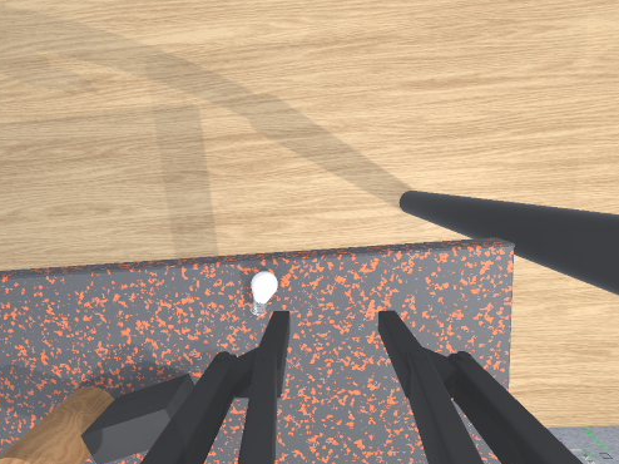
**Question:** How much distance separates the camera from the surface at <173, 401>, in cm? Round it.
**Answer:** 25 cm

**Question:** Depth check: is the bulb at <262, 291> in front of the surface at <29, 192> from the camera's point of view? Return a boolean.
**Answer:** true

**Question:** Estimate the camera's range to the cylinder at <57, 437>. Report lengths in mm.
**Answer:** 235 mm

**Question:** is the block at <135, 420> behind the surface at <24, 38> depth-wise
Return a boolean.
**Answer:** false

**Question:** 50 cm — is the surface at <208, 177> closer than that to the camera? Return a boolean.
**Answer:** false

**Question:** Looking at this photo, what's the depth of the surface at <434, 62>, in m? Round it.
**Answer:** 1.08 m

